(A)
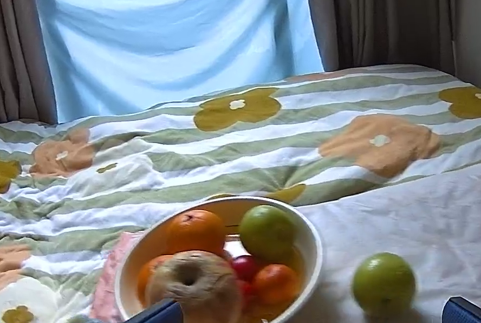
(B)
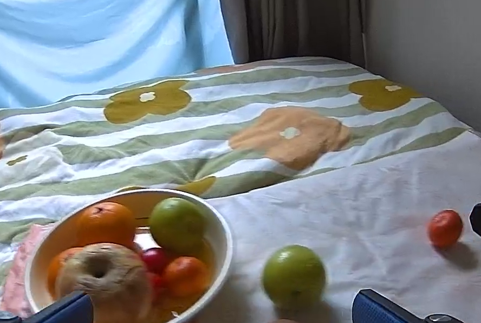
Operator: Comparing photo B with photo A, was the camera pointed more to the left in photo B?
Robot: No.
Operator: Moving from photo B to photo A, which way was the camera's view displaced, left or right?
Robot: Left.
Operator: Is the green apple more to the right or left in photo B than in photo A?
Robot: Left.
